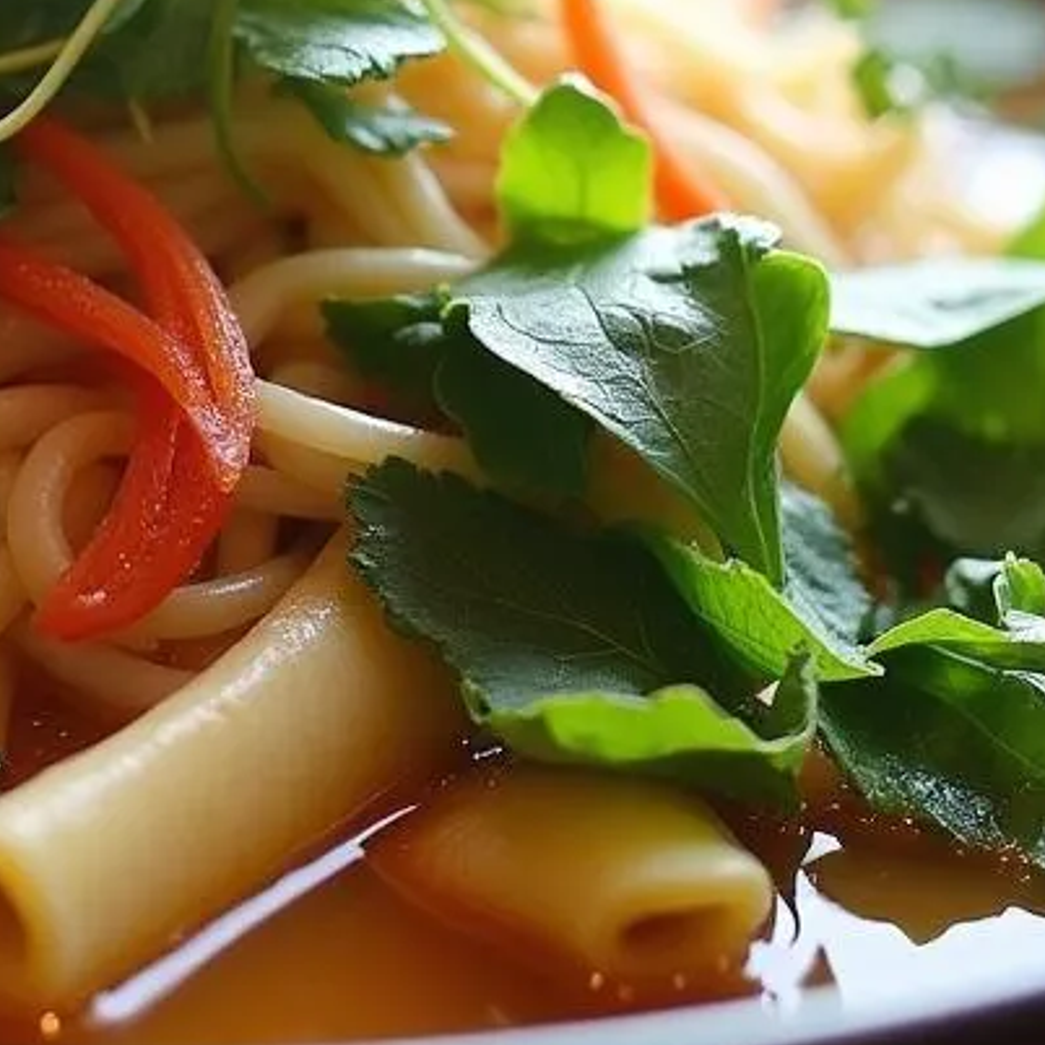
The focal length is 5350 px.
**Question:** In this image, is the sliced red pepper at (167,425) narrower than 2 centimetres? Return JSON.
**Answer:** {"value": true}

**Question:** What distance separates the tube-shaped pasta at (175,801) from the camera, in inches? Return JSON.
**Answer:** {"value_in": 13.5}

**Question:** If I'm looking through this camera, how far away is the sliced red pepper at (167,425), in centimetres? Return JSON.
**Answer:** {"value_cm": 36.6}

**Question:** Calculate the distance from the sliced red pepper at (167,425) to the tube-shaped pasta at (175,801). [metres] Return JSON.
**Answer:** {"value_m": 0.033}

